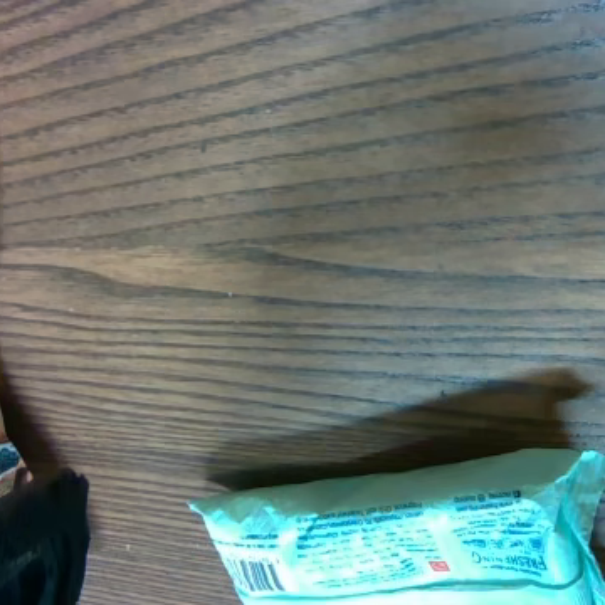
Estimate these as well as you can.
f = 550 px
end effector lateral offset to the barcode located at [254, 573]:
Left: 36 millimeters
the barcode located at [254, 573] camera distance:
161 millimeters
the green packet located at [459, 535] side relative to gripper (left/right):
Right
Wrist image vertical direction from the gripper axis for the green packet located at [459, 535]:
Down
